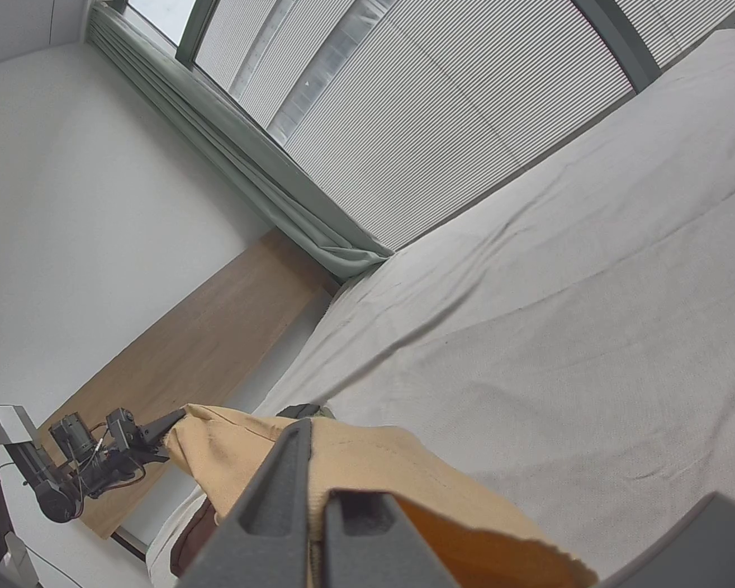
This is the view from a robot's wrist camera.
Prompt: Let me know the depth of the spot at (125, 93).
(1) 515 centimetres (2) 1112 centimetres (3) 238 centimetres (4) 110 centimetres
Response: 4

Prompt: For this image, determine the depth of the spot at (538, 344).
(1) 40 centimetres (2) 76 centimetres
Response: 1

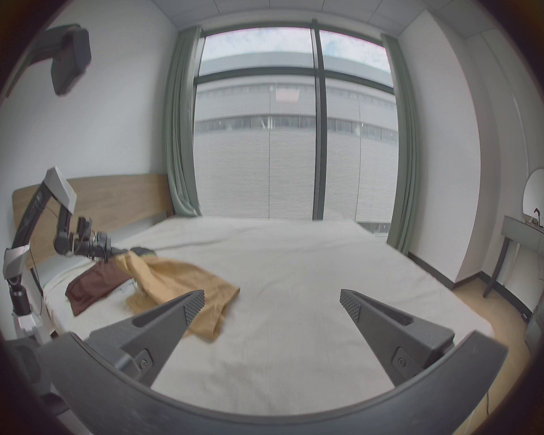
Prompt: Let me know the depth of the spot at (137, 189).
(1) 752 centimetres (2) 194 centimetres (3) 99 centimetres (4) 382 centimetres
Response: 3

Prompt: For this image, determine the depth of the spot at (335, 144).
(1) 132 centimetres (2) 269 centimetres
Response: 1

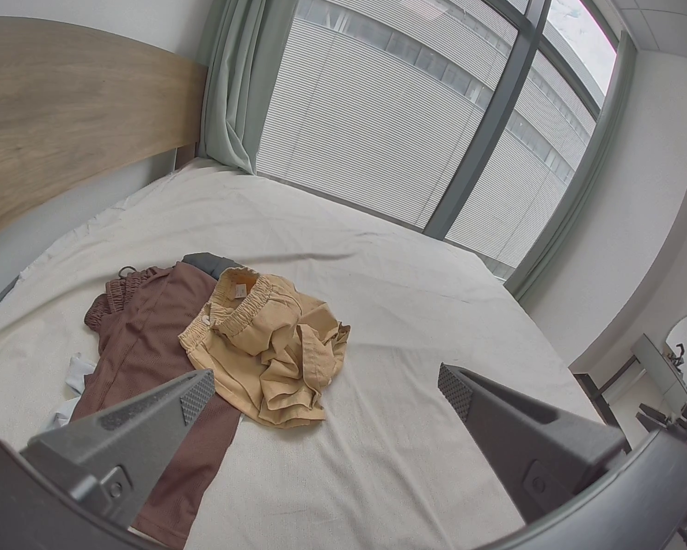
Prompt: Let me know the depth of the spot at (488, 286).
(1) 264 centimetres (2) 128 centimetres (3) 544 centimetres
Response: 2

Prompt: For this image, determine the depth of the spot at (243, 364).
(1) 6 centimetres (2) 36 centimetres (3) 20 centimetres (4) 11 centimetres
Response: 2

